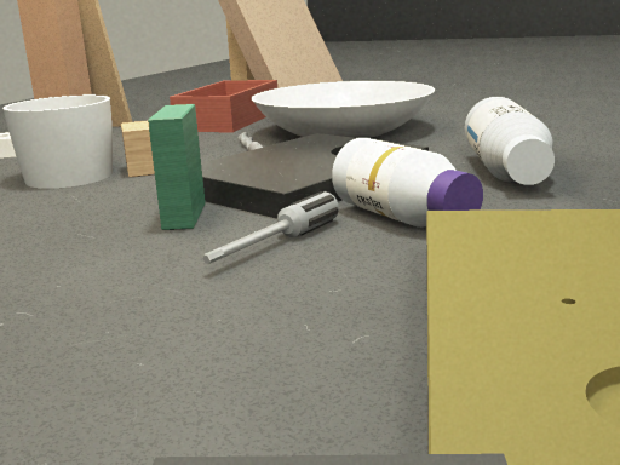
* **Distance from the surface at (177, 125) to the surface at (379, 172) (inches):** 4.8
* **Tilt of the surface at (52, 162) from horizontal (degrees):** 83
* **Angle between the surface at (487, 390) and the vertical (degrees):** 90
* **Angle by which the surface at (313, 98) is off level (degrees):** 48
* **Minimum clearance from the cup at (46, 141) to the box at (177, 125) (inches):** 4.2
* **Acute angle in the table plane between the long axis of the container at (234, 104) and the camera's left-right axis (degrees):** 71
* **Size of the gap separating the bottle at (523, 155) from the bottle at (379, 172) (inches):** 2.1
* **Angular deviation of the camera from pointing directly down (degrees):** 72
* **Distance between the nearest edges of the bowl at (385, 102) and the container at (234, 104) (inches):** 1.2
